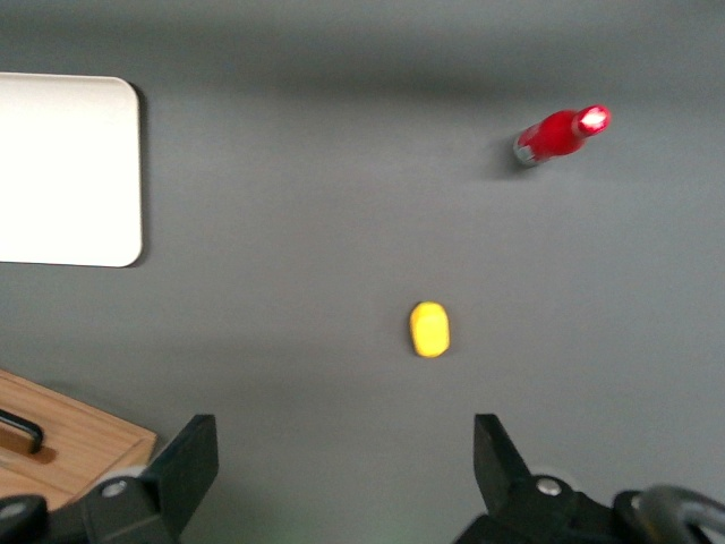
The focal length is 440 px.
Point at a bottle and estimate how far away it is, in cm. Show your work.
Location: (552, 136)
Opposite edges: (553, 115), (571, 152)
Span in pixels = sqrt((571 - 553)^2 + (152 - 115)^2) = 41 px
Physical span ≈ 4.7 cm
Depth = focal length * physical span / span in pixels = 440 * 4.7 / 41 = 50.4 cm
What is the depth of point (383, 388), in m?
0.658
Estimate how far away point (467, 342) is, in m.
0.647
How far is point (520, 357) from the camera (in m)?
0.648
